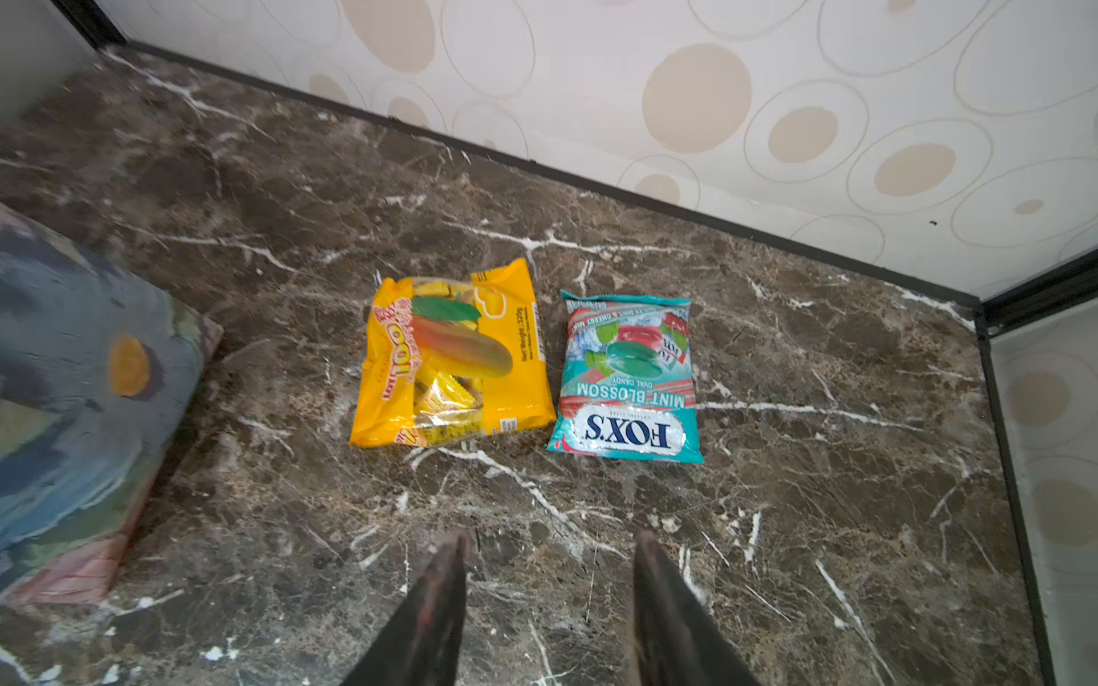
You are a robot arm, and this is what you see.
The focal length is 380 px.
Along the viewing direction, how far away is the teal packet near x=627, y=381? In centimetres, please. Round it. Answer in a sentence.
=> The teal packet near x=627, y=381 is at a depth of 33 centimetres.
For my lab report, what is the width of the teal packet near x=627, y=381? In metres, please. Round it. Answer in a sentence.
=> For the teal packet near x=627, y=381, the width is 0.12 metres.
